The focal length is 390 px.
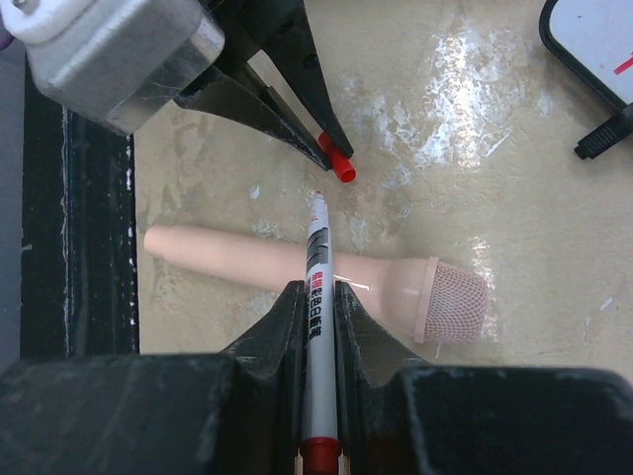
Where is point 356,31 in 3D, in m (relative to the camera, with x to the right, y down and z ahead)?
(0.023, -0.154, 0.279)

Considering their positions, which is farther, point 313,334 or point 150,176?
point 150,176

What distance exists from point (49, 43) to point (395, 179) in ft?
0.680

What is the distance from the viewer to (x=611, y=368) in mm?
219

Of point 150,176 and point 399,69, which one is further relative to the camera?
point 150,176

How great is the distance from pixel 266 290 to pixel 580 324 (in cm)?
19.1

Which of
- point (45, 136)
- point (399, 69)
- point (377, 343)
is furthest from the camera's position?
point (45, 136)

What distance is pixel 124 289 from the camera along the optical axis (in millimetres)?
308

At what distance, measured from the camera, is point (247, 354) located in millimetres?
80

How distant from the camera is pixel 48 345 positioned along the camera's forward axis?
317 mm

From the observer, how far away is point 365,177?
268 mm

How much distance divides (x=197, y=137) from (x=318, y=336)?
24.5 centimetres

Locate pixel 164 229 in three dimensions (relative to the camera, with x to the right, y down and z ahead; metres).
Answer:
(-0.115, -0.010, 0.281)

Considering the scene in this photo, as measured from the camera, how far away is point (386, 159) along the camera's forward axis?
26.6 centimetres

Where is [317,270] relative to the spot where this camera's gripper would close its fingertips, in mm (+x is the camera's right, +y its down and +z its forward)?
(-1, -8, -5)

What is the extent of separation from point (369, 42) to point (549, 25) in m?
0.113

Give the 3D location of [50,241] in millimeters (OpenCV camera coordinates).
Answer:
(-232, -1, 327)

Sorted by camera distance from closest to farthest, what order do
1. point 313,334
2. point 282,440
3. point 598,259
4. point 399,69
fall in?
point 282,440 < point 313,334 < point 598,259 < point 399,69

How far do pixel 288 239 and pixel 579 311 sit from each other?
188mm

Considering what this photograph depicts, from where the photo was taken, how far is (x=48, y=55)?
0.285 feet

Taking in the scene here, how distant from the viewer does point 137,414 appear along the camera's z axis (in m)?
0.031

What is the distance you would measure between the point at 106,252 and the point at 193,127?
0.409 feet

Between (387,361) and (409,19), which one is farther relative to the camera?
(409,19)

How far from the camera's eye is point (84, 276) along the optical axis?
318mm

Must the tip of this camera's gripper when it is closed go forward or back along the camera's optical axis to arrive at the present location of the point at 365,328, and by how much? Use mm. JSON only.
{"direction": "back", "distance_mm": 52}

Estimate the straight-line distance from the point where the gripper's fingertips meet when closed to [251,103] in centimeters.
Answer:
9.3

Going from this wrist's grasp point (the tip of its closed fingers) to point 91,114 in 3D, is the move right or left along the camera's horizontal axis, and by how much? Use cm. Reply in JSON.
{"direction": "left", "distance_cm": 5.7}
